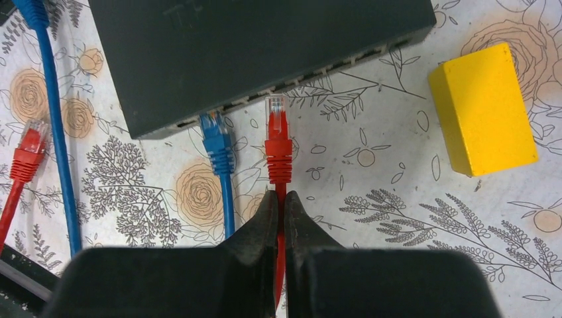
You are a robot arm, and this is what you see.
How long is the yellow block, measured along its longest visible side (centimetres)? 5 cm
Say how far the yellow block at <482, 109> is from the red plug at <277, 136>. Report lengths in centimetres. 9 cm
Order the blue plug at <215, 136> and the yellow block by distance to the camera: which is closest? The yellow block
